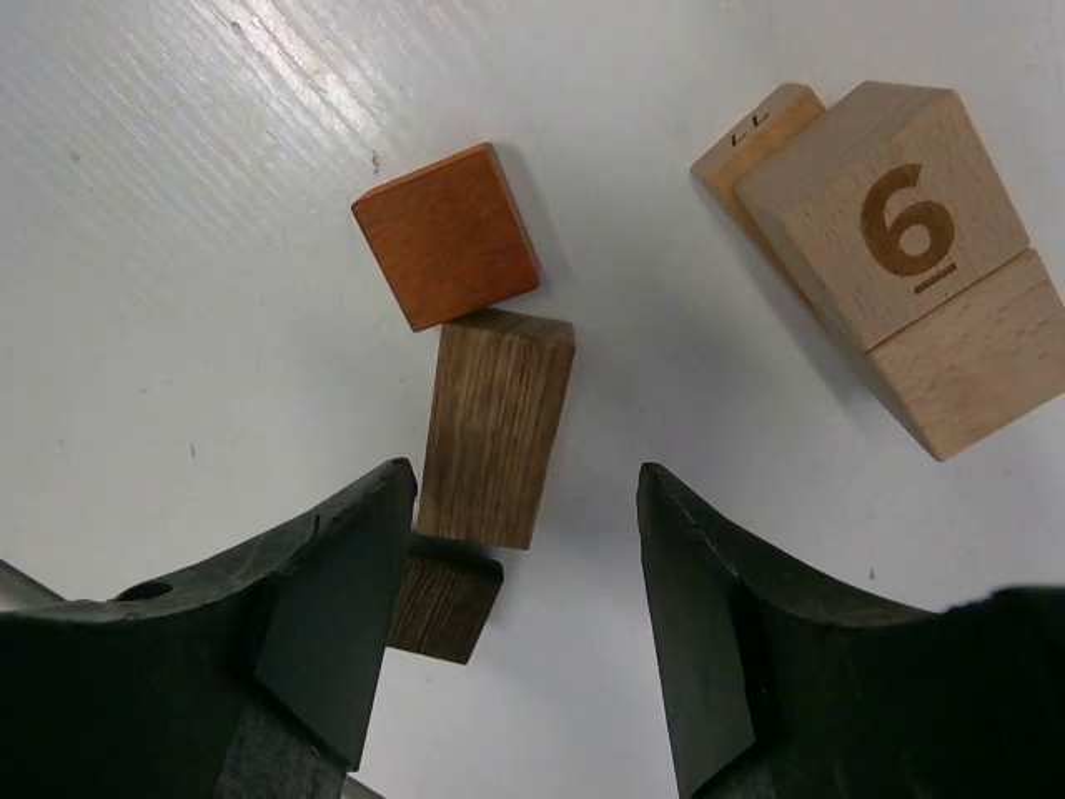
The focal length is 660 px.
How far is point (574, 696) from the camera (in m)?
0.22
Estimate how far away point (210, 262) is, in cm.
14.8
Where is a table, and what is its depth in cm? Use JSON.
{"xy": [202, 167], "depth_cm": 13.8}
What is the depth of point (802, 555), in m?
0.19
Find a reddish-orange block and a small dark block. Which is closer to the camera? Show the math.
Reddish-orange block: at (446, 233), depth: about 13.1 cm
Small dark block: at (446, 605), depth: about 17.5 cm
Compare the depths: 13.1 < 17.5
Answer: reddish-orange block
